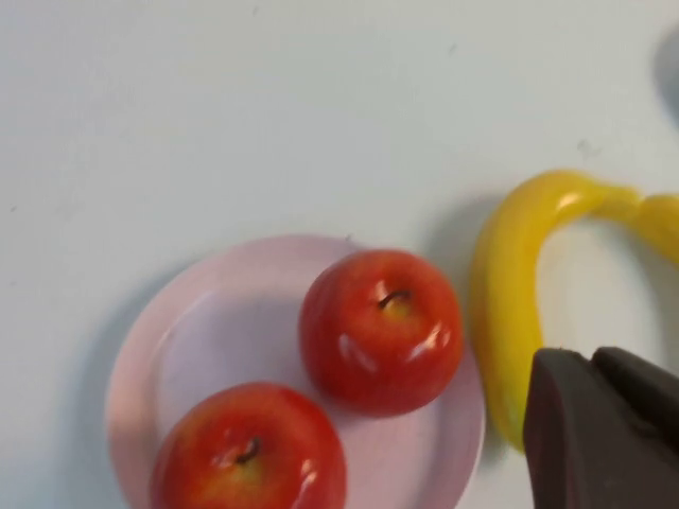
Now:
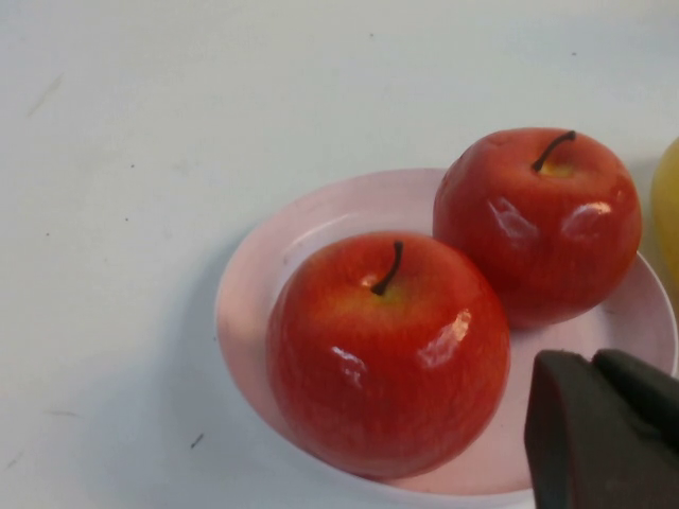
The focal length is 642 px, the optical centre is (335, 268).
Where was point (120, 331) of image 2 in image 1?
[21, 423]
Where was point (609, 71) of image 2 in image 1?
[482, 75]
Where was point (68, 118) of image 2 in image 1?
out of view
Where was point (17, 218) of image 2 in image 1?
out of view
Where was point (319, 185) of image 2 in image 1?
[201, 234]
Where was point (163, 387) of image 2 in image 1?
[67, 482]
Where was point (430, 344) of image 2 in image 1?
out of view
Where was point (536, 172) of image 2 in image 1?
[379, 315]
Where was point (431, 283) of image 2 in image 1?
[284, 458]
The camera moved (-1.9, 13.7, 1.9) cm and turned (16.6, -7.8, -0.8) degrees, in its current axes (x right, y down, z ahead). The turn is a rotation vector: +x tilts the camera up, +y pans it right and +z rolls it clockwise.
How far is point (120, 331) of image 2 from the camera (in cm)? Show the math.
In image 1: (21, 423)
Lens distortion: small
Corrected for the turn = (21, 423) rotated by (-16.6, 7.8, 0.8) degrees = (90, 620)
Shift in y = 620 - 331 = 289 px
Pixels from centre = 620 - 268 = 352 px
Depth = (focal length × move down - pixels from centre × move ahead) / shift = (642 × 13.7 - 352 × 1.9) / 289 = (8795.4 - 668.8) / 289 = 8126.6 / 289 = 28.1 cm
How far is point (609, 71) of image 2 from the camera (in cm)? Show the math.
In image 1: (482, 75)
Lens distortion: small
Corrected for the turn = (482, 75) rotated by (-16.6, 7.8, 0.8) degrees = (571, 266)
Shift in y = 266 - 71 = 195 px
Pixels from centre = 266 - 268 = -2 px
Depth = (focal length × move down - pixels from centre × move ahead) / shift = (642 × 13.7 - (-2) × 1.9) / 195 = (8795.4 - (-3.8)) / 195 = 8799.2 / 195 = 45.1 cm
